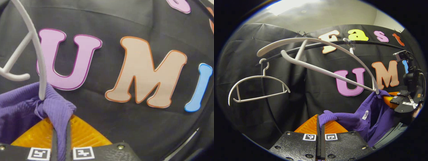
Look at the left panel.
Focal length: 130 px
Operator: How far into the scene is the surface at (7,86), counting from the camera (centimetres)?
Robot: The surface at (7,86) sits about 44.4 cm away.
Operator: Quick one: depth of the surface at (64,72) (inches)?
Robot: 18.8 in from the camera.
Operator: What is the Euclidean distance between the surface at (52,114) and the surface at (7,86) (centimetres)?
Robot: It's about 52.9 cm.
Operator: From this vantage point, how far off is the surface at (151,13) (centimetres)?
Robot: That's 47.9 cm.
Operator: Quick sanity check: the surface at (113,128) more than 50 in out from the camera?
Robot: No.
